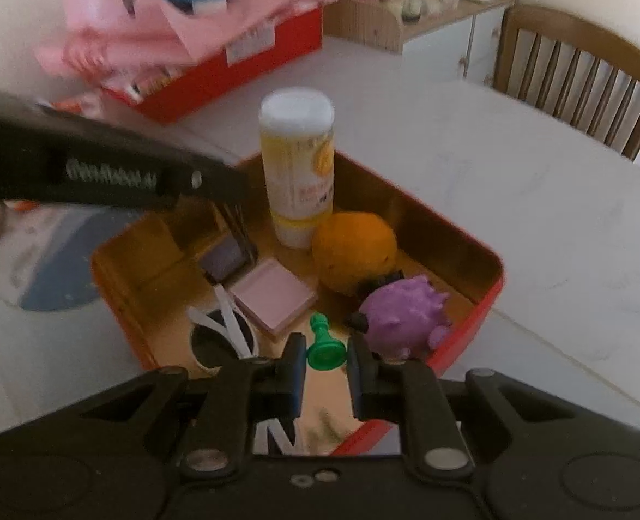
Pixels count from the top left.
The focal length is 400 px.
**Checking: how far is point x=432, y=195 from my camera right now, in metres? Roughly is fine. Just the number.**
0.34

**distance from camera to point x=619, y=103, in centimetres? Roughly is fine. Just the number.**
73

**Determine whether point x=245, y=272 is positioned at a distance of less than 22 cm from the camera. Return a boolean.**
False

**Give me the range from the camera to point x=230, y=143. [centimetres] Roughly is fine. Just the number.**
40

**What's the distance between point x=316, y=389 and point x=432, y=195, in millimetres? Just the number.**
196

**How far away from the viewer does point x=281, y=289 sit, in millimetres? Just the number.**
262

